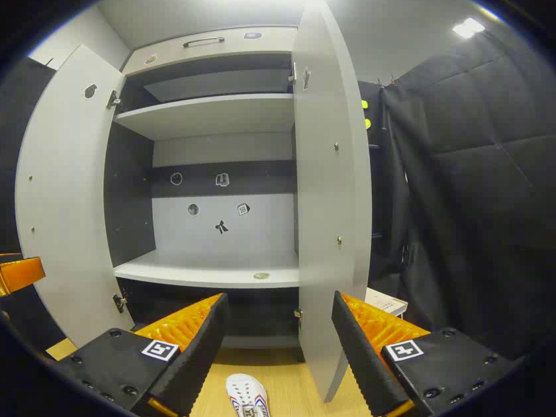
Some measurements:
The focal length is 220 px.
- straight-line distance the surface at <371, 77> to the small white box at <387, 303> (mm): 1442
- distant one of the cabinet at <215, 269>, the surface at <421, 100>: surface at <421, 100>
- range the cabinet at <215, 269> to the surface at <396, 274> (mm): 864
